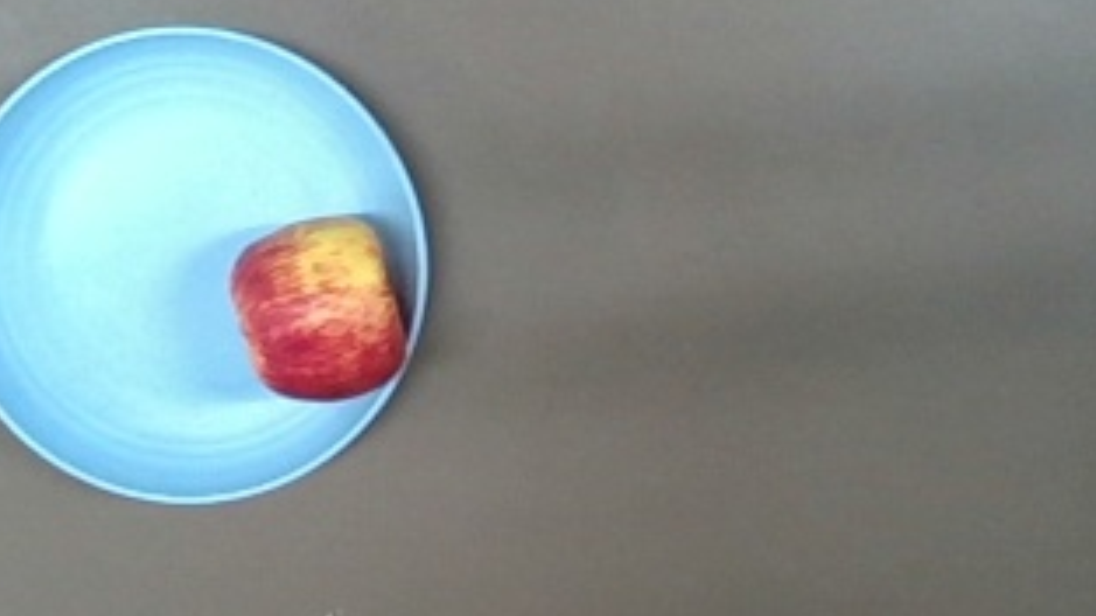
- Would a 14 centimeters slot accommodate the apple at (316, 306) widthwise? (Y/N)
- Y
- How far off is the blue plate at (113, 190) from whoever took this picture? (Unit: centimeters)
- 57.0 centimeters
